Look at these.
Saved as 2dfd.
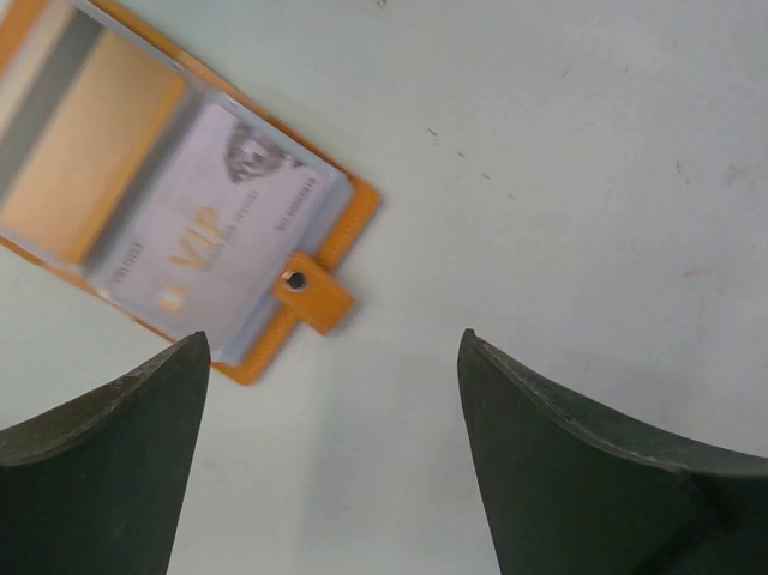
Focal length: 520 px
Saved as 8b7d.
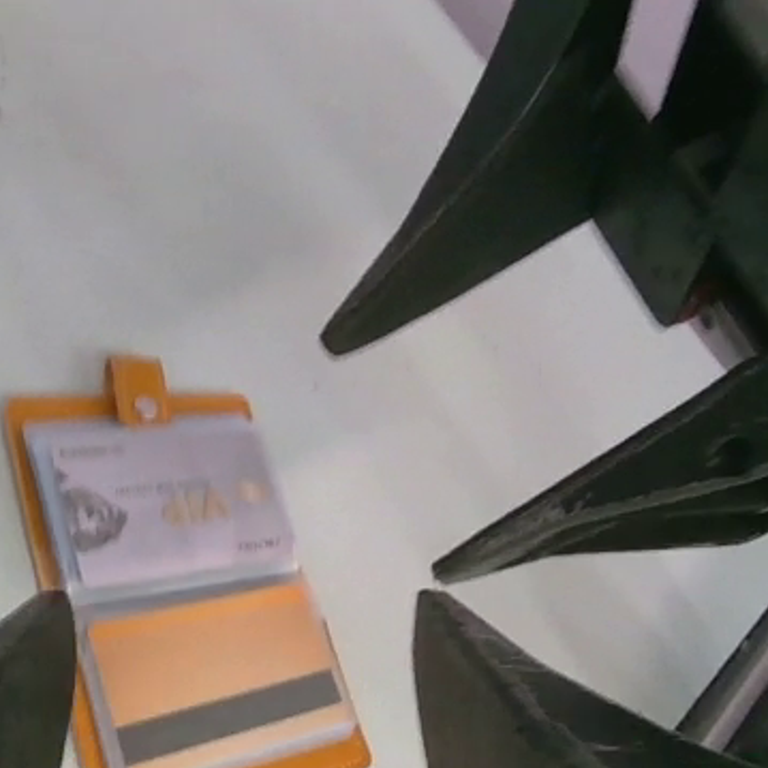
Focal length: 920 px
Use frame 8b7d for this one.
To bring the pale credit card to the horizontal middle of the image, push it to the right.
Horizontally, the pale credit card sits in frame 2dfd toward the left.
